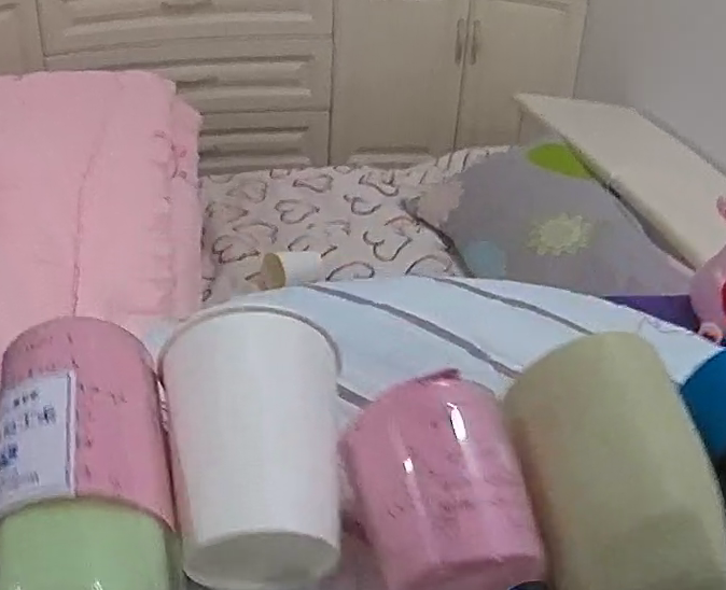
the white paper cup @ (253, 457) z distance from camera = 205 mm
depth at point (240, 290) = 1096 mm
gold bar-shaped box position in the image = no gold bar-shaped box visible
